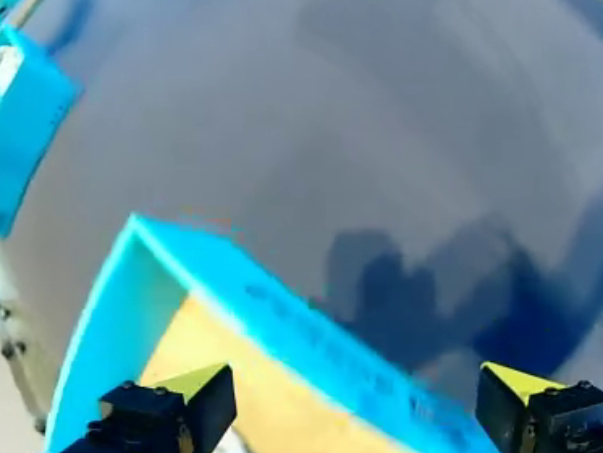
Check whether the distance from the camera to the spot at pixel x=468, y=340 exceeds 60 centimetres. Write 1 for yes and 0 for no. 0
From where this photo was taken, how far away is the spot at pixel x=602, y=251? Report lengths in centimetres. around 25.5 centimetres
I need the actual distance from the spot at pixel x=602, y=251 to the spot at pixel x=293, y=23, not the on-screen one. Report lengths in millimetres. around 450 millimetres
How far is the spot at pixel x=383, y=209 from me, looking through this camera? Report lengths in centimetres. around 31.8 centimetres
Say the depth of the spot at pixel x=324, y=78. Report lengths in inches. around 14.0 inches
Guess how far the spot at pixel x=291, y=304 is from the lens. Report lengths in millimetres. around 284 millimetres
